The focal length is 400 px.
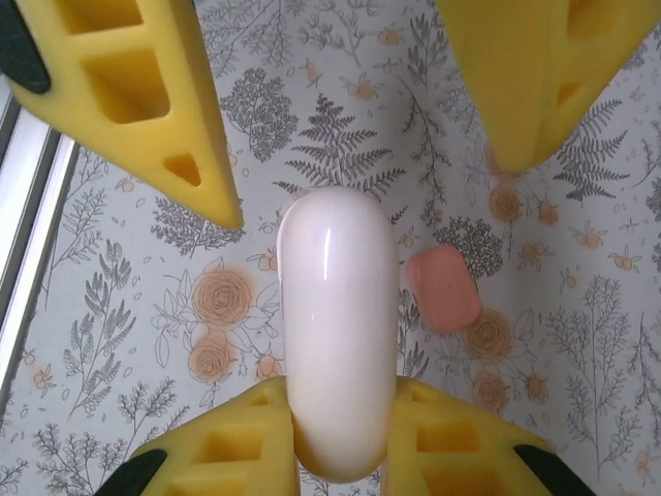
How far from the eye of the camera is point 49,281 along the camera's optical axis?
25.5cm

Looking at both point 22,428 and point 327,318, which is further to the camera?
point 22,428

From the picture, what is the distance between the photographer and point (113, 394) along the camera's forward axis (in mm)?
250

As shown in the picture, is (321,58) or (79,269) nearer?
(79,269)

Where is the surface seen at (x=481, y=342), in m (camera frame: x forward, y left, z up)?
(0.300, -0.111, -0.071)

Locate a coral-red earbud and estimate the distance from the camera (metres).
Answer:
[442, 288], 0.281 metres

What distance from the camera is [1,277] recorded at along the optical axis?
25.1cm

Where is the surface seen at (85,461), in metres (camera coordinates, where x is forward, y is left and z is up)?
(0.240, 0.149, -0.129)

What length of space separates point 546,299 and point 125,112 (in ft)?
1.08

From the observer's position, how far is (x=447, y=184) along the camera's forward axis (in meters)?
0.32

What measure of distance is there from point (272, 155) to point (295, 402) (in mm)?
247

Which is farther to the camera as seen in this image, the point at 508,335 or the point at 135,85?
the point at 508,335

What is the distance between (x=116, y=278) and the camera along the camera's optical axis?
263 mm

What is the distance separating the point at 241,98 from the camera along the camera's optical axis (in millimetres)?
304

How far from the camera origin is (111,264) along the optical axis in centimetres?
26.4

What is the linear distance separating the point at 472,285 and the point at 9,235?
0.31 m

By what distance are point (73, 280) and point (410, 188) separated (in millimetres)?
244

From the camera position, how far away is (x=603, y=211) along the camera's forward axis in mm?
343
